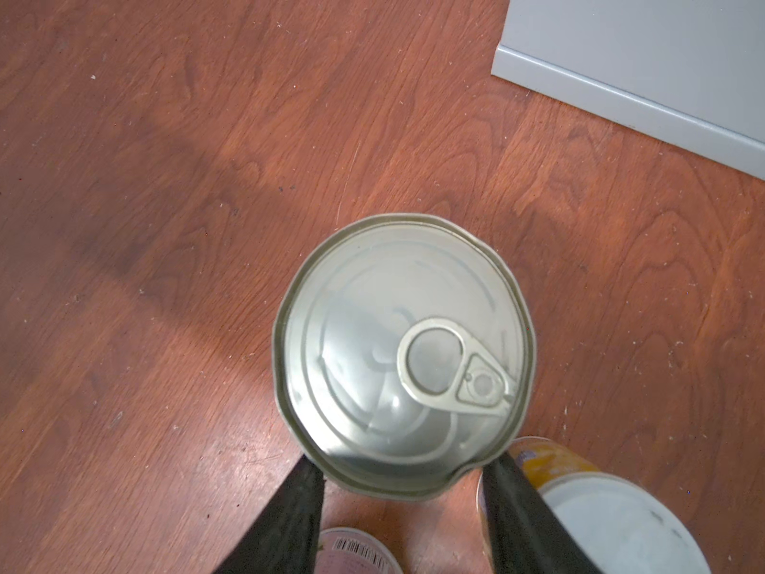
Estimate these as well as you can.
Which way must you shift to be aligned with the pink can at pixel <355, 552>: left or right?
left
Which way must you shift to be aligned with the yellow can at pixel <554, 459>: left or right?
right
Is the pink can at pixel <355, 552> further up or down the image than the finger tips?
down
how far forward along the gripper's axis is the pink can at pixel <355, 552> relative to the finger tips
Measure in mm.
22
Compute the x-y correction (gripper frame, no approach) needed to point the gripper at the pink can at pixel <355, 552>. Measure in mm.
left by 22; down by 93
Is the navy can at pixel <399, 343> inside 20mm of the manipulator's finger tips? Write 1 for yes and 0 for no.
0
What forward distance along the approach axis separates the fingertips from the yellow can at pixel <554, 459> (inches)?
1.1
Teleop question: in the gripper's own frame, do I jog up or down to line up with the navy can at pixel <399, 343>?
up
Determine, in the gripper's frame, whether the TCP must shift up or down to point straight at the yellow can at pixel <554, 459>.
down
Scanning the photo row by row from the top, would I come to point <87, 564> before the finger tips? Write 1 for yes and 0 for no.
0
